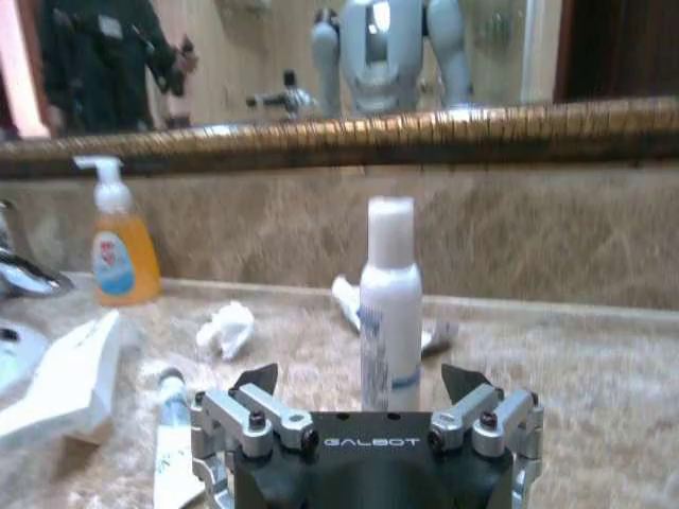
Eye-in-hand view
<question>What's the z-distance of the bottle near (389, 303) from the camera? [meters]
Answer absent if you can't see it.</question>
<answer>0.199 meters</answer>
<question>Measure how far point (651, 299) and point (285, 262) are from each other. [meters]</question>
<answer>0.458 meters</answer>
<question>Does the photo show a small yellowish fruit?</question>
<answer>no</answer>
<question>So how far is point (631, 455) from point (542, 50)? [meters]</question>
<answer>2.067 meters</answer>
